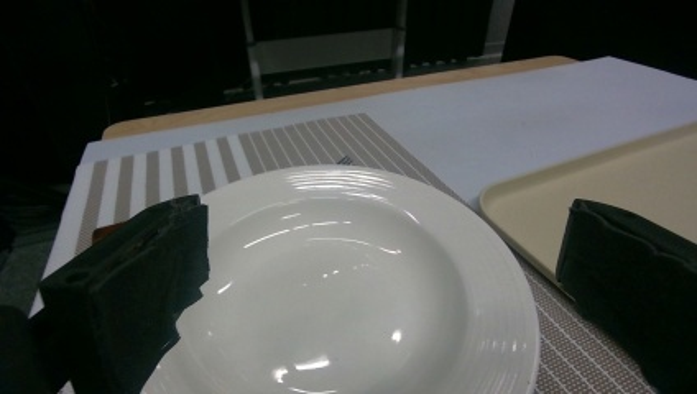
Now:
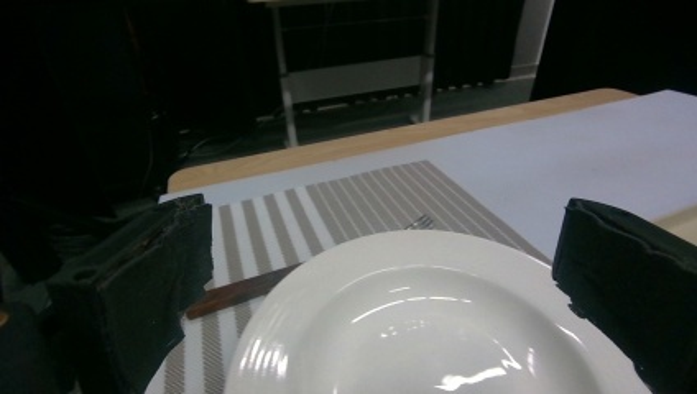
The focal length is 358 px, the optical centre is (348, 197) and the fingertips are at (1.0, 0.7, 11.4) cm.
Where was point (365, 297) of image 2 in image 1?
[264, 225]
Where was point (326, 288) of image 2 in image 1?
[225, 215]
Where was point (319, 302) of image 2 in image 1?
[216, 228]
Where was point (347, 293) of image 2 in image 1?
[246, 222]
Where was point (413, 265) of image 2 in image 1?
[318, 196]
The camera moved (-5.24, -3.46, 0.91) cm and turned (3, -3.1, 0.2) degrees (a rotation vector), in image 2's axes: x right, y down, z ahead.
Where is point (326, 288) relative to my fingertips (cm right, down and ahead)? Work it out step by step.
Match in image 1: (225, 215)
Lens distortion: small
Corrected for the turn = (225, 215) rotated by (-3, 3.1, -0.2) degrees = (246, 234)
Parallax in x = 246 - 326 = -80 px
Pixels from centre = 246 - 348 = -102 px
Depth = (focal length * move right - pixels from centre * move ahead) / parallax = (358 * (-5.24) - (-102) * 0.91) / (-80) = (-1875.92 - (-92.82)) / (-80) = -1783.1 / (-80) = 22.3 cm
Right of the camera = (x - centre x) * depth / focal length = (326 - 348) * 22.3 / 358 = -1.4 cm
Down from the camera = (y - centre y) * depth / focal length = (288 - 197) * 22.3 / 358 = 5.7 cm
From the fingertips = (right, down, depth) - fingertips = (-1.4, 5.7, 22.3) - (1.0, 0.7, 11.4) = (-2.4, 5.0, 10.9) cm
Would closing now pinch that exact spot? no
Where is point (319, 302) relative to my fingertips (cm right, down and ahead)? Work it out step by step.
Match in image 1: (216, 228)
Lens distortion: small
Corrected for the turn = (216, 228) rotated by (-3, 3.1, -0.2) degrees = (237, 247)
Parallax in x = 237 - 319 = -82 px
Pixels from centre = 237 - 348 = -111 px
Depth = (focal length * move right - pixels from centre * move ahead) / parallax = (358 * (-5.24) - (-111) * 0.91) / (-82) = (-1875.92 - (-101.01)) / (-82) = -1774.91 / (-82) = 21.6 cm
Right of the camera = (x - centre x) * depth / focal length = (319 - 348) * 21.6 / 358 = -1.7 cm
Down from the camera = (y - centre y) * depth / focal length = (302 - 197) * 21.6 / 358 = 6.3 cm
From the fingertips = (right, down, depth) - fingertips = (-1.7, 6.3, 21.6) - (1.0, 0.7, 11.4) = (-2.7, 5.6, 10.2) cm
Would closing now pinch that exact spot? no
